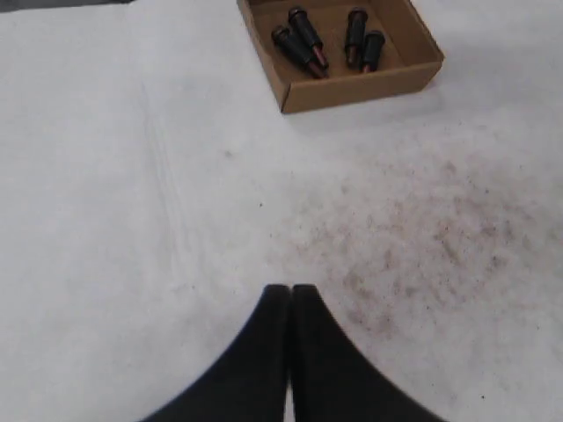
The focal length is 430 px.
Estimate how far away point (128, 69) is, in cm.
39.0
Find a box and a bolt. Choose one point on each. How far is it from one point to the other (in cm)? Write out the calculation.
Box: pixel (409, 40), depth ≈ 44.1 cm
Bolt: pixel (297, 19), depth ≈ 43.2 cm
Gap across the image ≈ 11.4 cm
Depth gap = 44.1 - 43.2 = 0.9 cm
Straight-line distance = √(gap across the image² + depth gap²) = √(11.4² + 0.9²) = 11.4 cm
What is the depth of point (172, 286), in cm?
30.7
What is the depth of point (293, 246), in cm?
33.6
